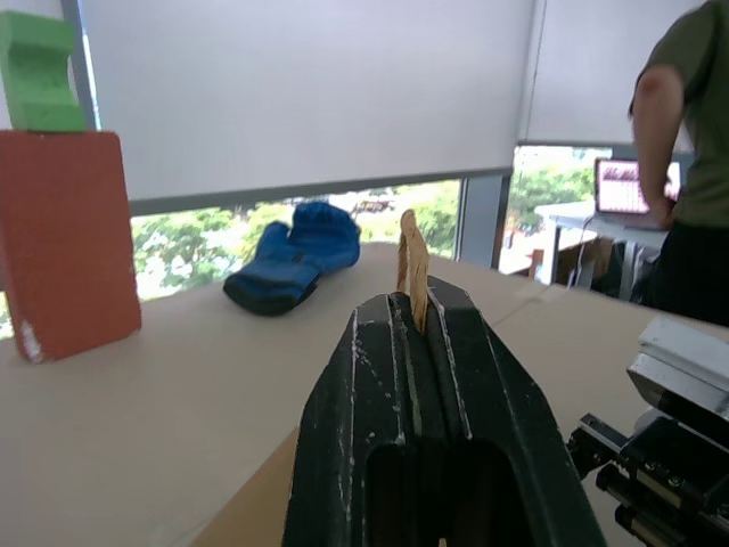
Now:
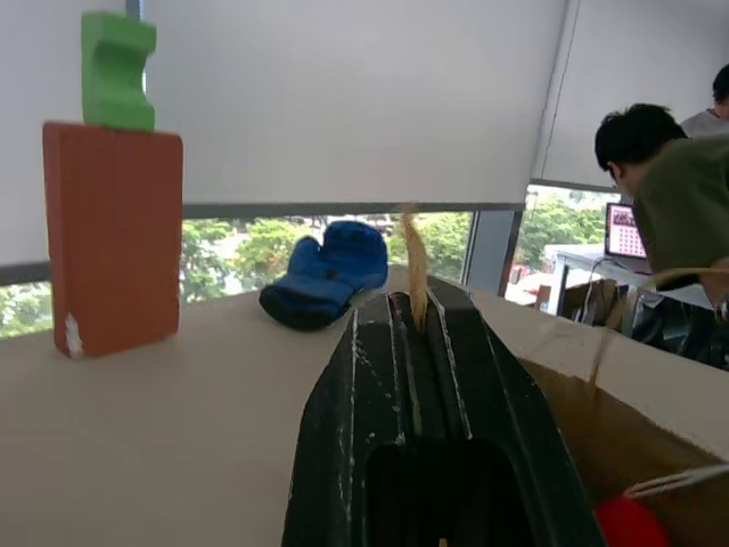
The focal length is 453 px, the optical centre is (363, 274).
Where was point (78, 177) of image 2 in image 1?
[11, 184]
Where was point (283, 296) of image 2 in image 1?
[248, 284]
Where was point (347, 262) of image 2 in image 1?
[317, 244]
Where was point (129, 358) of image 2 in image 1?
[91, 358]
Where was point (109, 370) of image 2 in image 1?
[70, 372]
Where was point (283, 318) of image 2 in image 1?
[248, 305]
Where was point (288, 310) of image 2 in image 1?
[252, 297]
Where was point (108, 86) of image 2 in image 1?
[31, 88]
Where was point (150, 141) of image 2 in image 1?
[82, 142]
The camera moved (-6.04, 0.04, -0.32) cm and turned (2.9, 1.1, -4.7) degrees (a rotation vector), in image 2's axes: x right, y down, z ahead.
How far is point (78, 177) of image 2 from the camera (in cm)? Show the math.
Match in image 1: (11, 184)
Lens distortion: small
With the camera's turn undone = (11, 184) rotated by (-2.9, -1.1, 4.7) degrees = (8, 178)
Parallax in x = 8 - 78 = -70 px
Pixels from centre = 8 - 363 = -355 px
Depth = (focal length * move right - pixels from centre * move ahead) / parallax = (453 * (-6.04) - (-355) * (-0.32)) / (-70) = (-2736.12 - 113.6) / (-70) = -2849.72 / (-70) = 40.7 cm
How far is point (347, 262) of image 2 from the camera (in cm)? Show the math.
Match in image 1: (317, 244)
Lens distortion: small
With the camera's turn undone = (317, 244) rotated by (-2.9, -1.1, 4.7) degrees = (310, 263)
Parallax in x = 310 - 347 = -37 px
Pixels from centre = 310 - 363 = -53 px
Depth = (focal length * move right - pixels from centre * move ahead) / parallax = (453 * (-6.04) - (-53) * (-0.32)) / (-37) = (-2736.12 - 16.96) / (-37) = -2753.08 / (-37) = 74.4 cm
